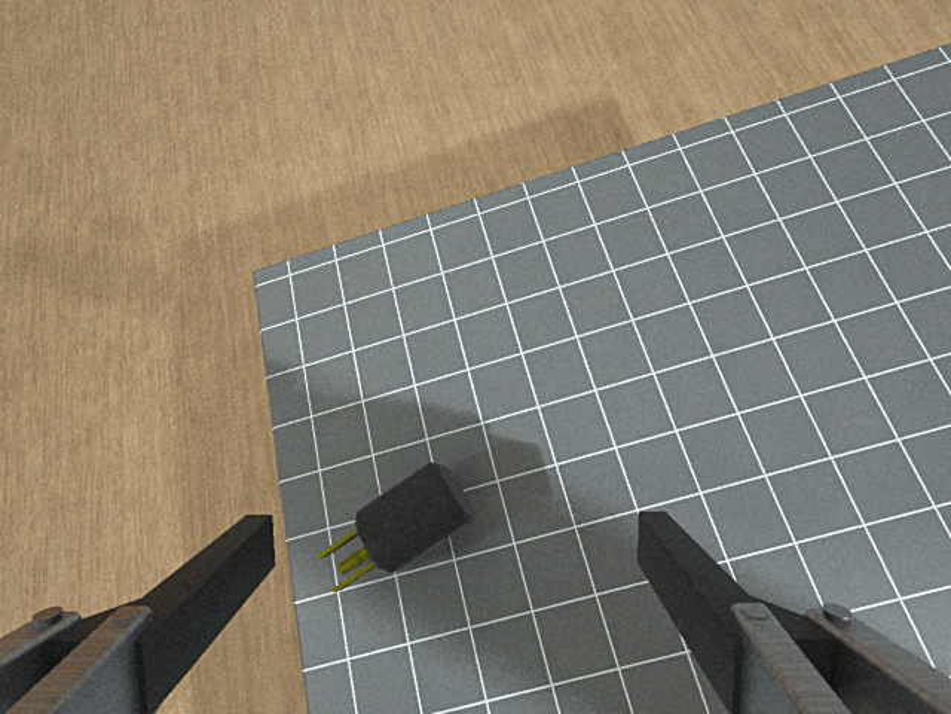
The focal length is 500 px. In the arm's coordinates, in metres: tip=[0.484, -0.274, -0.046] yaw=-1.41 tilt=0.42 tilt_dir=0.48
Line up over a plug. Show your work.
Plug: pixel (406, 522)
Spot straight below the gripper: (478, 532)
Gap right in the picture ~ -0.020 m
Gap up in the picture ~ 0.004 m
Picture right, in the arm's axes = (cos(yaw), sin(yaw)) = (cos(-1.41), sin(-1.41)) = (0.160, -0.987)
Picture up, in the arm's axes = (-sin(yaw), cos(yaw)) = (0.987, 0.160)
Move = gap right * picture right + gap up * picture up = -0.020 * (0.160, -0.987) + 0.004 * (0.987, 0.160) = (0.001, 0.020) m
New position = tip + move = (0.484, -0.274) + (0.001, 0.020) = (0.485, -0.254) m
Distance to move = sqrt(0.001**2 + 0.020**2) = 0.02002 m
Already lined up (within 0.02 m)? 0.02002 >= 0.02, so no
